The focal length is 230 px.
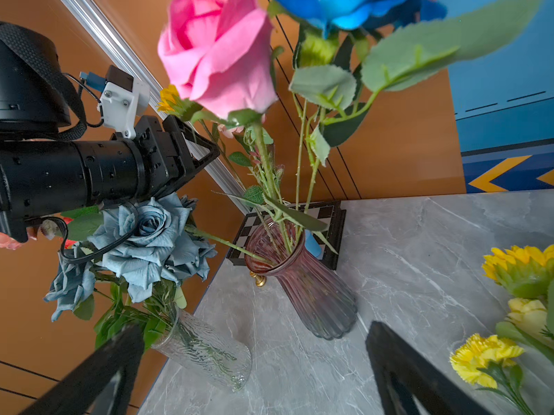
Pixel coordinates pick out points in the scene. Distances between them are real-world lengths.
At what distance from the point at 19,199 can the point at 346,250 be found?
1.681 ft

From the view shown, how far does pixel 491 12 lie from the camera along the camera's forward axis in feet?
0.229

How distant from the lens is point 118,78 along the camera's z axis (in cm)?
23.4

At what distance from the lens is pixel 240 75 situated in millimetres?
101

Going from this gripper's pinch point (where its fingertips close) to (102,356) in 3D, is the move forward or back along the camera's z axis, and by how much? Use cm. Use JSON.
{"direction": "back", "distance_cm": 2.5}

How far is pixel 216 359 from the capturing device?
0.398m

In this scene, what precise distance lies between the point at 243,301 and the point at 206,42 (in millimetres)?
571

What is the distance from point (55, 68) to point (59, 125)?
3.7cm

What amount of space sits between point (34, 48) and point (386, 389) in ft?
0.866

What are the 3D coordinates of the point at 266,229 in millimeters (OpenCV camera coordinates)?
(-19, 32, 366)

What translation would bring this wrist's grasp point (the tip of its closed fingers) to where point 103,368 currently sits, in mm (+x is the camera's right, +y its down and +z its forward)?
(-45, -2, -27)

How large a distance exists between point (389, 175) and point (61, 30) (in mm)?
805

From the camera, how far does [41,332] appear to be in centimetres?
44.7

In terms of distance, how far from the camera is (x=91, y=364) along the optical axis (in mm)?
67

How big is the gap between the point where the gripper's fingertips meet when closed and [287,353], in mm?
409

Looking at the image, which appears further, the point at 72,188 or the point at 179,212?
the point at 179,212

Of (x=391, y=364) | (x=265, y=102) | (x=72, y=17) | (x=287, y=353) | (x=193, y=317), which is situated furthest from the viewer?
(x=72, y=17)

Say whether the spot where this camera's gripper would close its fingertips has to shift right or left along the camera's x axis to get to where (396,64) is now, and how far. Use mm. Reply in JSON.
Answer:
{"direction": "right", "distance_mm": 56}

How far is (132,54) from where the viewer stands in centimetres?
56.1

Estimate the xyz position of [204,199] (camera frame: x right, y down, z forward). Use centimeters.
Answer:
(-24.8, -2.6, 75.9)

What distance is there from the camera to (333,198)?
2.210ft

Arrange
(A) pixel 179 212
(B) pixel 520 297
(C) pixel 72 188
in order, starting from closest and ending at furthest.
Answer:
(C) pixel 72 188
(A) pixel 179 212
(B) pixel 520 297

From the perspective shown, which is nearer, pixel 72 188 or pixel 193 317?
pixel 72 188

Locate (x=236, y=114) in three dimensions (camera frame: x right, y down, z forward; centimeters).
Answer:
(-2.1, -4.4, 11.5)

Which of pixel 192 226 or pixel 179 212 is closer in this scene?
pixel 179 212

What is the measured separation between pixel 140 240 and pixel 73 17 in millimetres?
636

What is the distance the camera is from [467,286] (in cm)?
38.2
